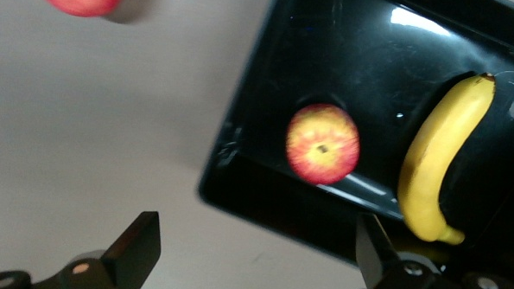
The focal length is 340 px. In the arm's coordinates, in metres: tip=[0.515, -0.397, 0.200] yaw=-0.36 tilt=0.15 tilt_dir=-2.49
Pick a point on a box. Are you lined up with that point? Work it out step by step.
Box: pixel (260, 92)
Where the gripper would land: (284, 120)
Gap right in the picture ≈ -0.026 m
Gap up in the picture ≈ 0.032 m
Picture right, in the arm's axes = (cos(yaw), sin(yaw)) = (cos(-0.36), sin(-0.36)) = (0.936, -0.352)
Picture up, in the arm's axes = (-sin(yaw), cos(yaw)) = (0.352, 0.936)
Move = gap right · picture right + gap up · picture up = -0.026 · (0.936, -0.352) + 0.032 · (0.352, 0.936) = (-0.013, 0.039) m
Target = tip + move = (0.515, -0.397) + (-0.013, 0.039) = (0.502, -0.358) m
Length of the move = √((-0.013)² + 0.039²) = 0.041 m
Lined up (within 0.02 m)? 0.041 ≥ 0.02, so no
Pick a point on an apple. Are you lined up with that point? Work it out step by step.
Apple: pixel (321, 144)
Where the gripper would land: (284, 120)
Gap right in the picture ≈ 0.037 m
Gap up in the picture ≈ -0.002 m
Picture right, in the arm's axes = (cos(yaw), sin(yaw)) = (cos(-0.36), sin(-0.36)) = (0.936, -0.352)
Picture up, in the arm's axes = (-sin(yaw), cos(yaw)) = (0.352, 0.936)
Move = gap right · picture right + gap up · picture up = 0.037 · (0.936, -0.352) + (-0.002) · (0.352, 0.936) = (0.034, -0.015) m
Target = tip + move = (0.515, -0.397) + (0.034, -0.015) = (0.549, -0.412) m
Length of the move = √(0.034² + (-0.015)²) = 0.037 m
Lined up (within 0.02 m)? 0.037 ≥ 0.02, so no
